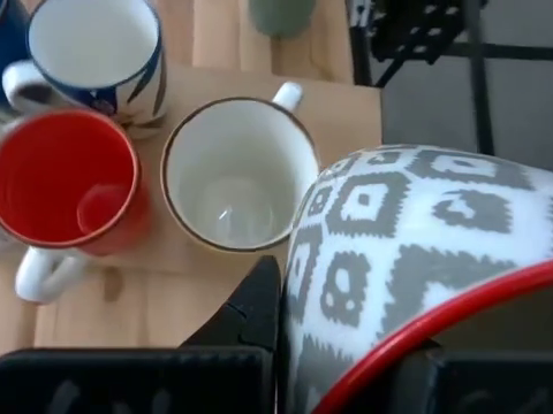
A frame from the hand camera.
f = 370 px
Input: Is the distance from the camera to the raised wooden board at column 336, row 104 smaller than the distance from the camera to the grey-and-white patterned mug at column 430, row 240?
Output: No.
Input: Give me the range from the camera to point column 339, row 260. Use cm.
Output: About 6.9cm.
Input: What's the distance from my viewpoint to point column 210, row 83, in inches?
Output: About 14.9in.
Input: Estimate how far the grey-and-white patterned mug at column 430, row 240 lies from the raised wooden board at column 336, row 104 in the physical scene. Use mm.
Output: About 327mm.
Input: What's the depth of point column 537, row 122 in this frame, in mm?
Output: About 1537mm.
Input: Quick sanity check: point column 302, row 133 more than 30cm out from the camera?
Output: No.
